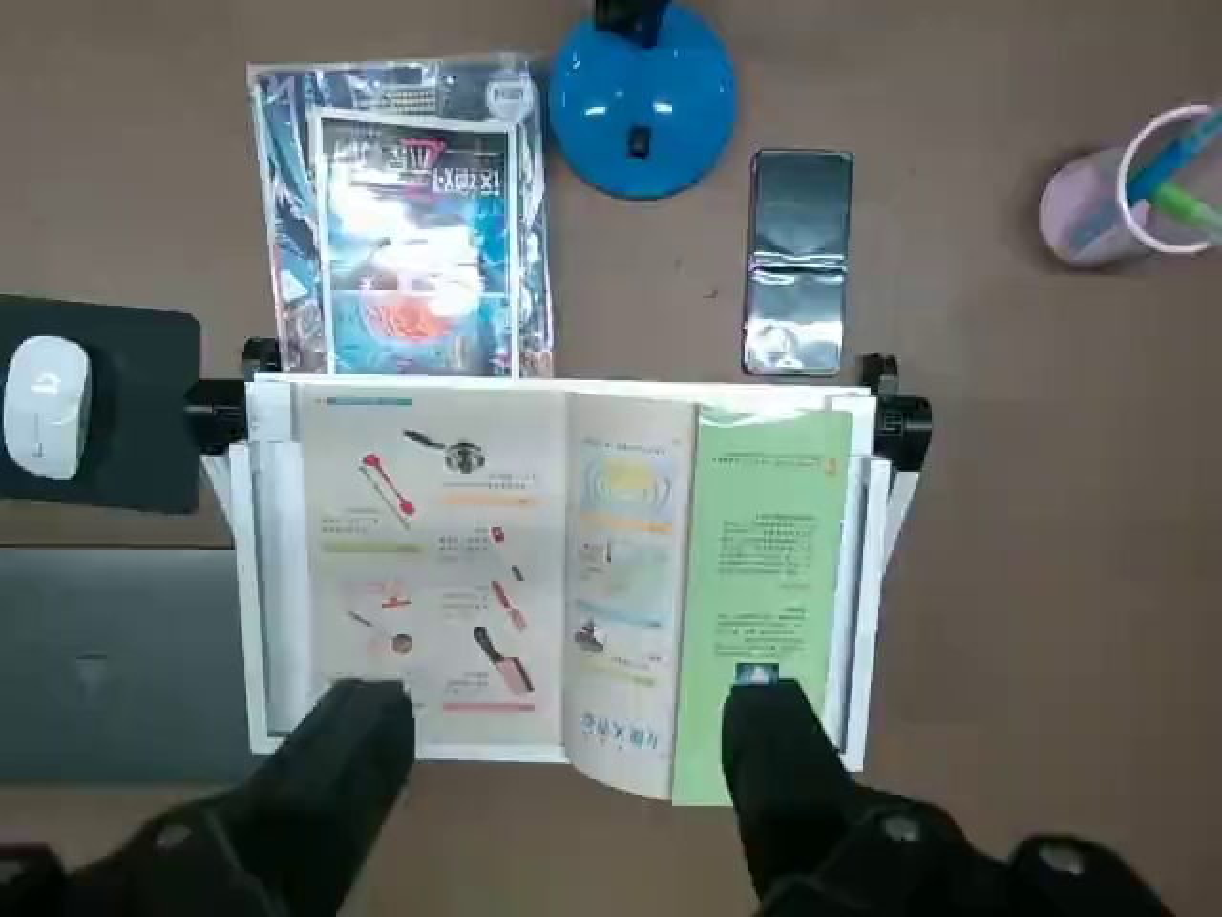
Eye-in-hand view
If the black phone were laid flat and centered on top of the book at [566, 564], would it overhang the edges? Answer in JSON.
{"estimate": "no"}
Seen from the camera, which direction should I sweep my arm to get from the book over to the black phone: right or left? Answer in JSON.
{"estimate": "right"}
If your backpack had only a little room left, which would be harder to squeeze in: the book or the black phone? Answer in JSON.
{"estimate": "the book"}
Does the black phone fall inside the right half of the frame? Answer in JSON.
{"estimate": "yes"}
Counting pixel rows from the top of the image, which of the book or the black phone has the lower row index? Answer in JSON.
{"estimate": "the black phone"}
